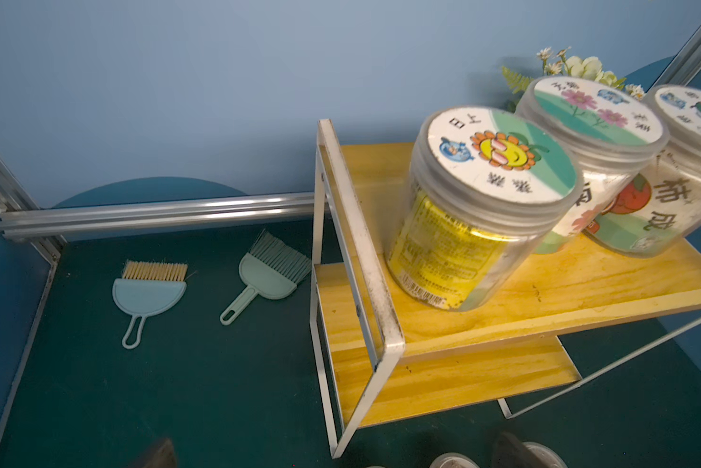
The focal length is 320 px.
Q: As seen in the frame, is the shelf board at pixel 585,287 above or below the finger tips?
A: Above.
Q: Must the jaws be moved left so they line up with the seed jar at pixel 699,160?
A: No.
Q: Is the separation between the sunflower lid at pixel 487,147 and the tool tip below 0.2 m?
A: Yes.
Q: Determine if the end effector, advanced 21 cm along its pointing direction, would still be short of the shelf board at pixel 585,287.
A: No.
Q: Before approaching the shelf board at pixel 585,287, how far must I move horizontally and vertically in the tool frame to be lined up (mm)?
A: 182 to the right, 34 down
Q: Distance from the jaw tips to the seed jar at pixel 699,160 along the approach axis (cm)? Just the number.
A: 13.7
